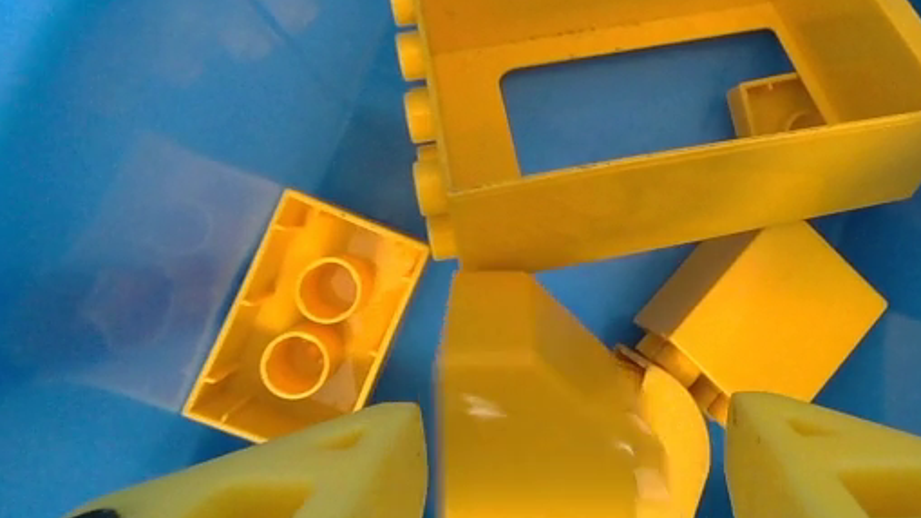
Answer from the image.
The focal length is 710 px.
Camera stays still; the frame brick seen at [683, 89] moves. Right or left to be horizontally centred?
left
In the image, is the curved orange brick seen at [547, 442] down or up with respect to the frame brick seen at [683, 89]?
down
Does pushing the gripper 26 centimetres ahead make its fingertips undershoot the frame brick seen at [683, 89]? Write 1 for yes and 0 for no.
0
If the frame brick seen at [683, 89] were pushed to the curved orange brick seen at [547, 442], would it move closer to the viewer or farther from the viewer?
closer
